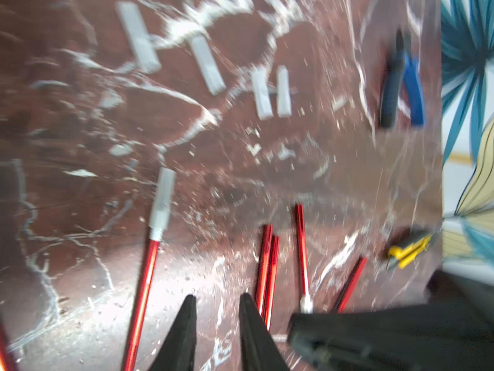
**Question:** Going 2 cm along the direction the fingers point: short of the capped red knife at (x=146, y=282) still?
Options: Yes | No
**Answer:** Yes

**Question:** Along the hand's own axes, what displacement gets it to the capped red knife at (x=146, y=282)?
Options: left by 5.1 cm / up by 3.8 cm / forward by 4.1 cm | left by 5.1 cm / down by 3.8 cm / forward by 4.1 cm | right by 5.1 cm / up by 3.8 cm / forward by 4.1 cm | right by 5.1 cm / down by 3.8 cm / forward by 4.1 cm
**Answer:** left by 5.1 cm / down by 3.8 cm / forward by 4.1 cm

